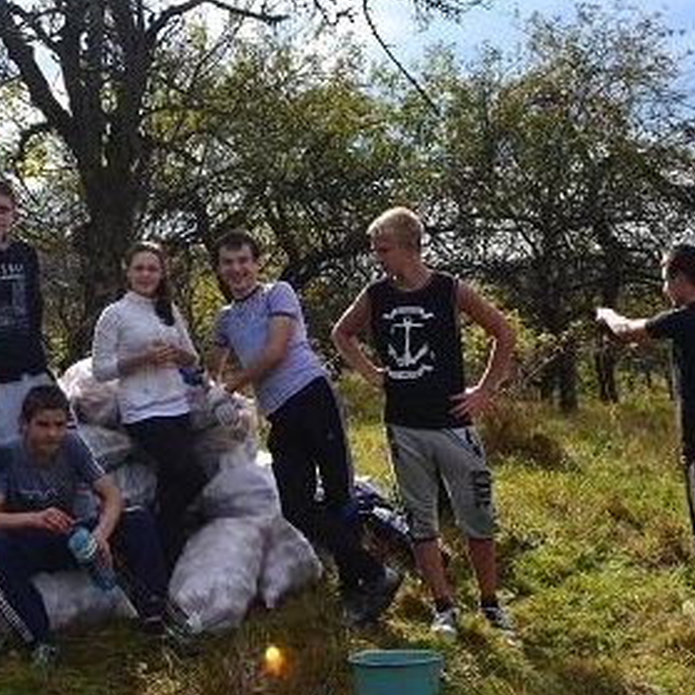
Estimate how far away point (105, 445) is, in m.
6.008
